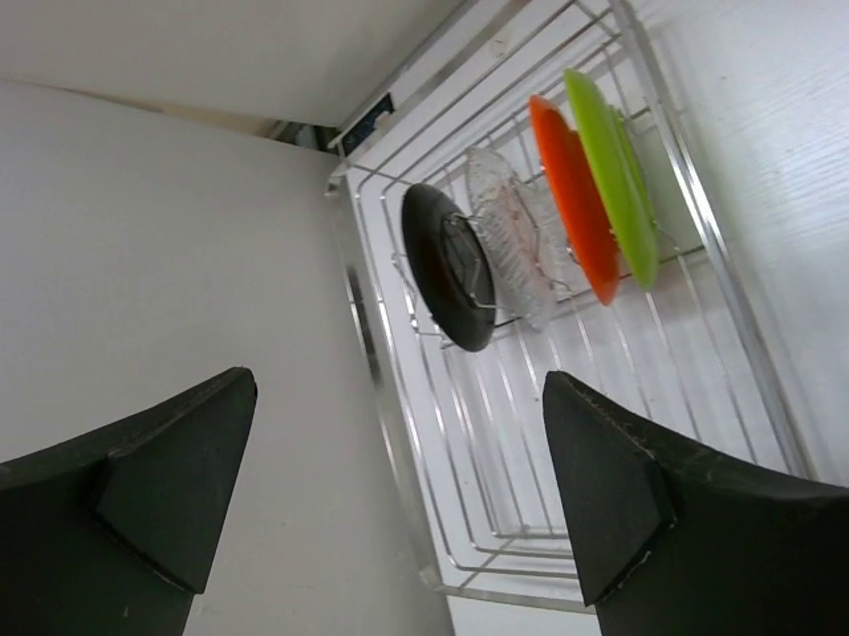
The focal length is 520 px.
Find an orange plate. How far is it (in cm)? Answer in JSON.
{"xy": [571, 182], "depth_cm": 29.0}
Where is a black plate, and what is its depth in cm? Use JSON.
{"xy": [449, 265], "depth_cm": 40.1}
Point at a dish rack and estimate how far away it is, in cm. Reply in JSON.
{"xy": [677, 351], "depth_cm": 38.9}
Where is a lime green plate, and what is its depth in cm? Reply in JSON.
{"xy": [602, 133], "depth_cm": 28.0}
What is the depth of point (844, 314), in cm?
31.5
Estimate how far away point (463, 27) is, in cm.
51.8
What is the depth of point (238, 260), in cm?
59.1
